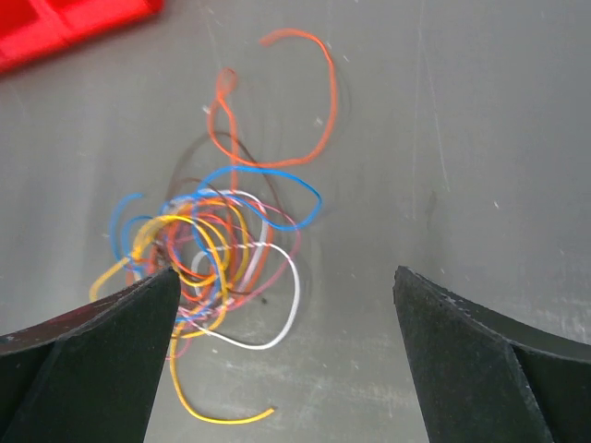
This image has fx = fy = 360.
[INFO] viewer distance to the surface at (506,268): 215 mm
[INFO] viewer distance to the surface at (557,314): 201 mm
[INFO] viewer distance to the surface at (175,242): 318 mm
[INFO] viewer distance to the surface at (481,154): 231 mm
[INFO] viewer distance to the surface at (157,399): 300 mm
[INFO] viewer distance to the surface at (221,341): 285 mm
